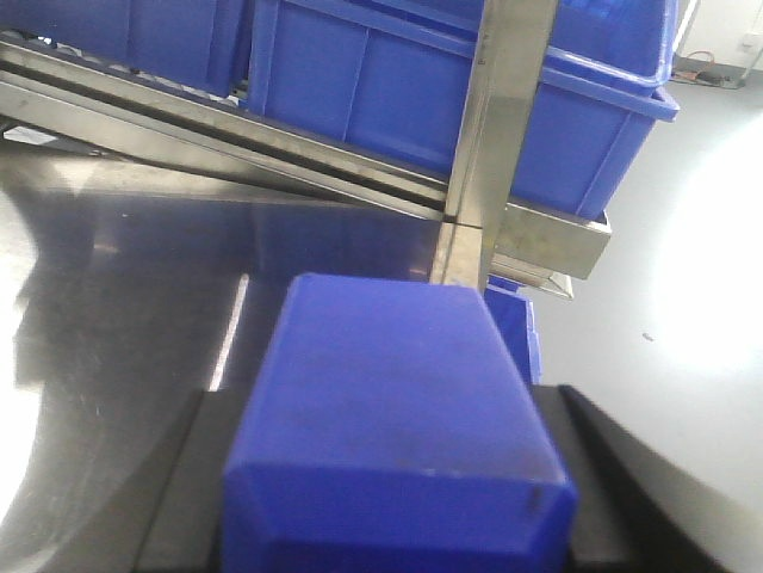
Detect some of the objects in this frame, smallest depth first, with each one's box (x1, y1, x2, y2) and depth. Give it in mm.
blue plastic bin: [223, 275, 576, 573]; 77 mm
blue plastic bin: [248, 0, 678, 220]; 659 mm
blue plastic bin: [0, 0, 250, 97]; 725 mm
blue plastic bin: [484, 276, 542, 384]; 1324 mm

